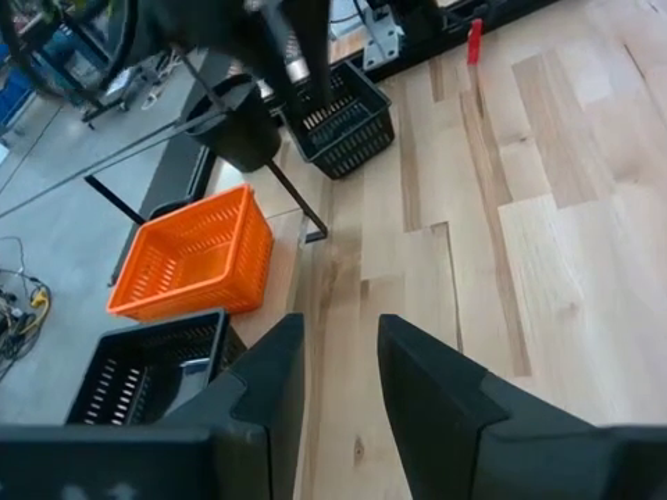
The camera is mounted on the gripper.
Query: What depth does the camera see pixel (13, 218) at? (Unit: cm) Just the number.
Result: 386.7
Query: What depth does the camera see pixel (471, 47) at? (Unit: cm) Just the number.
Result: 54.6
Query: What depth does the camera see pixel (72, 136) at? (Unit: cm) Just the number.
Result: 441.2
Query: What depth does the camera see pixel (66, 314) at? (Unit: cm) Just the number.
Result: 246.4
